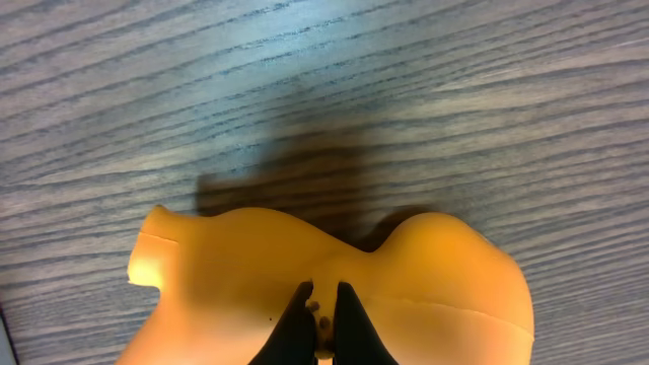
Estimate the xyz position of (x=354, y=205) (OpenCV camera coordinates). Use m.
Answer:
(0.015, 0.011, 0.148)

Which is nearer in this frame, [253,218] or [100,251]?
[253,218]

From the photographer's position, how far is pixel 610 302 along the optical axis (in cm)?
16.7

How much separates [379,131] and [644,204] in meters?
0.132

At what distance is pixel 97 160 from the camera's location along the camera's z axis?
13.9cm

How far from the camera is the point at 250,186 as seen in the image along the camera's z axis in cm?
14.4

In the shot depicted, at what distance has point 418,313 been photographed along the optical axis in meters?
0.112

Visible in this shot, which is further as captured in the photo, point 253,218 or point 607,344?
point 607,344

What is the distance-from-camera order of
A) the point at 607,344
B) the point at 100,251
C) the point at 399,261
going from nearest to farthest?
the point at 399,261, the point at 100,251, the point at 607,344

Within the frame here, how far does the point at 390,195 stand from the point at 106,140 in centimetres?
12.4

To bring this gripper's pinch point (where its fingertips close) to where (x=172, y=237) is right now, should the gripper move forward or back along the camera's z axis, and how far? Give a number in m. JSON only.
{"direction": "forward", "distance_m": 0.020}

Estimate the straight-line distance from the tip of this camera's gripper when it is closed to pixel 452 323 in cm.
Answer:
5.0

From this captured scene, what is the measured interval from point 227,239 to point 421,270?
2.78 inches

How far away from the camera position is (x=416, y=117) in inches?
5.49

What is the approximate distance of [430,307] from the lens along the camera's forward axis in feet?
0.371

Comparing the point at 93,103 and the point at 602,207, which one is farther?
the point at 602,207

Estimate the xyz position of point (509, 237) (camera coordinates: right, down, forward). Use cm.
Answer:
(8.9, 2.7, 15.5)

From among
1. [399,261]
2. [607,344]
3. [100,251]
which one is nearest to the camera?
[399,261]

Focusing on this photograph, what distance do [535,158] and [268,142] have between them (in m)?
0.119

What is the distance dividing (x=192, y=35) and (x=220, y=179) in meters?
0.059

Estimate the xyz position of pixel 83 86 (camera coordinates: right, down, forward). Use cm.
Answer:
(-9.6, -3.8, 13.1)

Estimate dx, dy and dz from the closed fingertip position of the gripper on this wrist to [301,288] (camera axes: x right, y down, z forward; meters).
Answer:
(-0.005, -0.006, -0.008)

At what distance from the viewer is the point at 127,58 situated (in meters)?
0.129

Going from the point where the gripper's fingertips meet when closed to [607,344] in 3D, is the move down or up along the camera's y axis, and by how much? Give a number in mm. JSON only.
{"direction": "down", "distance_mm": 52}

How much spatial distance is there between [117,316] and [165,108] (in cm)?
10.4

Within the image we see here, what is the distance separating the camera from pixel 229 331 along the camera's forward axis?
4.11 inches

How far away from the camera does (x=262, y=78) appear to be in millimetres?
133
